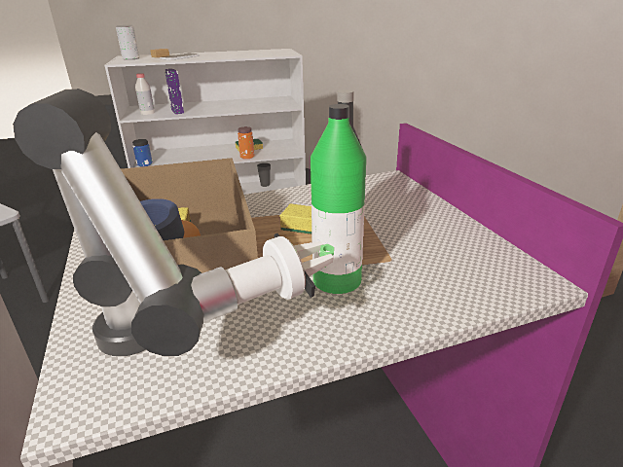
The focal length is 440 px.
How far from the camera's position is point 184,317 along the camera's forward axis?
0.492 meters

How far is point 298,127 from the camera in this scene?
6.522 ft

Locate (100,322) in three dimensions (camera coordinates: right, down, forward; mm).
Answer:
(-315, 133, 660)

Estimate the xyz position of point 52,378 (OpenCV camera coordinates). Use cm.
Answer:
(-35.8, 20.1, 61.0)

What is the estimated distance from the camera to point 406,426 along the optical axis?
1.453m

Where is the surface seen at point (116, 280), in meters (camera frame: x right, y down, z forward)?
(-0.260, 0.063, 0.588)

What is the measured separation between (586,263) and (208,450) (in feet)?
3.926

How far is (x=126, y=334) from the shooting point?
636 mm

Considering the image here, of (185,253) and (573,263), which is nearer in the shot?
(185,253)

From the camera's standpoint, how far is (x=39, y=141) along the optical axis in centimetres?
49.6

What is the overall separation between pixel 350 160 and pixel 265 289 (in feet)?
0.771

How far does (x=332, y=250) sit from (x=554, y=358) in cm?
54.4

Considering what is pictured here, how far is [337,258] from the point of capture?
732mm

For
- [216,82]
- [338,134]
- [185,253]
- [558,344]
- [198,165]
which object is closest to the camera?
[338,134]

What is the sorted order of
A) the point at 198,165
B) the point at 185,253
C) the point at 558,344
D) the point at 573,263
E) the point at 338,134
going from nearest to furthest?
the point at 338,134 → the point at 185,253 → the point at 573,263 → the point at 558,344 → the point at 198,165

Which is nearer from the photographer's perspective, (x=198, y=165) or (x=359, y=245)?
(x=359, y=245)

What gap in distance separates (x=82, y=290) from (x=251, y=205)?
1.790 ft

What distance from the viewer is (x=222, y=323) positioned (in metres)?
0.706

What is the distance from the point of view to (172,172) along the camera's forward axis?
1023 mm

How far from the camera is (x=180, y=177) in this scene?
1.033m

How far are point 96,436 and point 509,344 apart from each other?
2.689 feet

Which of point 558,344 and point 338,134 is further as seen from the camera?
point 558,344

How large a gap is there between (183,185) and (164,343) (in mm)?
600
